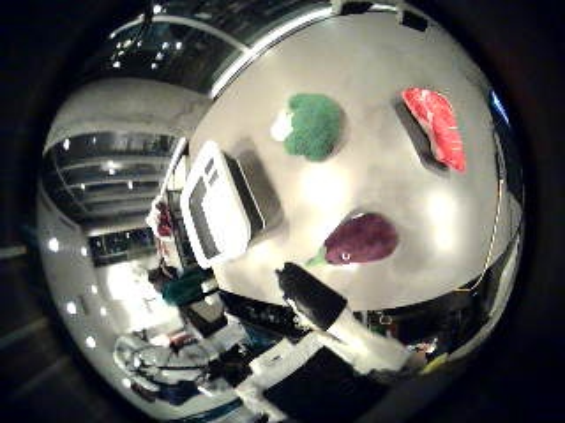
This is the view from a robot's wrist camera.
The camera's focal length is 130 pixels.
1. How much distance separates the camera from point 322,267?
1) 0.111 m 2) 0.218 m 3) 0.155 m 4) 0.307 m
4)
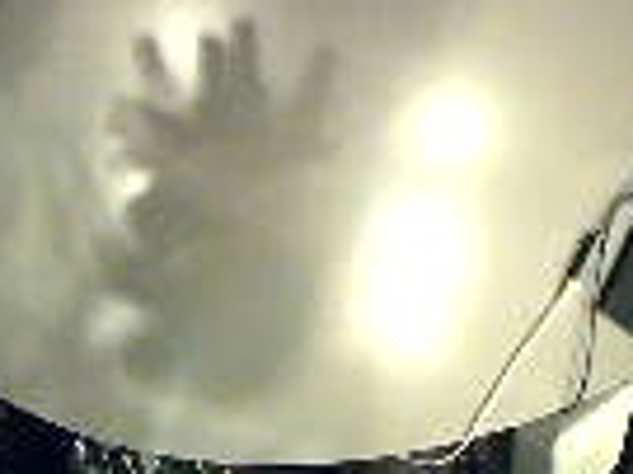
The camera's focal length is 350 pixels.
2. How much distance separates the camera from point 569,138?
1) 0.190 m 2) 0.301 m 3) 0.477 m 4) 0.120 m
2)
